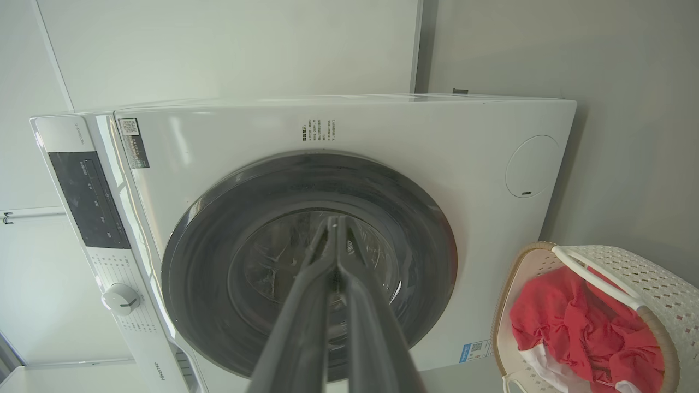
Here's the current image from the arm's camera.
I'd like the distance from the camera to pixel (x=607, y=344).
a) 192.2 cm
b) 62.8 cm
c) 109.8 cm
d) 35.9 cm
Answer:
d) 35.9 cm
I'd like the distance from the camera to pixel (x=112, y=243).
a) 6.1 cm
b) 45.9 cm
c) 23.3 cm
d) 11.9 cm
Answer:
b) 45.9 cm
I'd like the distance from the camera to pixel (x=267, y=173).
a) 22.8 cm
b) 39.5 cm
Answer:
b) 39.5 cm
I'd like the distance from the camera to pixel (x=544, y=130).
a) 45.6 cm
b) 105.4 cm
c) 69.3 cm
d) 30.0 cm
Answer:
a) 45.6 cm
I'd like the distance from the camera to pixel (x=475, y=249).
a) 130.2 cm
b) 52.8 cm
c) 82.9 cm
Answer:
b) 52.8 cm
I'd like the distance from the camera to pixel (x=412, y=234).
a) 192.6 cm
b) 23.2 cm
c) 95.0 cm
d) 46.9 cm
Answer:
d) 46.9 cm
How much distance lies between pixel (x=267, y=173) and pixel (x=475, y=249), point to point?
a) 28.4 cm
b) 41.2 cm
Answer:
b) 41.2 cm
